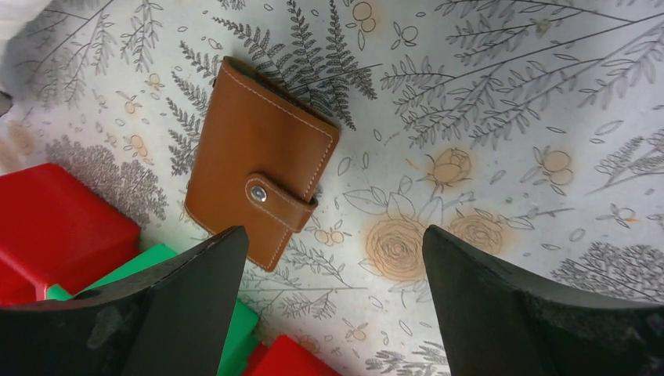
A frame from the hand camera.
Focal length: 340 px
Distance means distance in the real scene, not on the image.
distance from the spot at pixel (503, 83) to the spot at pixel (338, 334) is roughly 0.188 m
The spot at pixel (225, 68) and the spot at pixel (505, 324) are 0.162 m apart.
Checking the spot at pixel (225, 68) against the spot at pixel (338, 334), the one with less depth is the spot at pixel (225, 68).
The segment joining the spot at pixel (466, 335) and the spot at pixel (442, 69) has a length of 0.111 m.
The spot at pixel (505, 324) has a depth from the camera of 0.076 m.
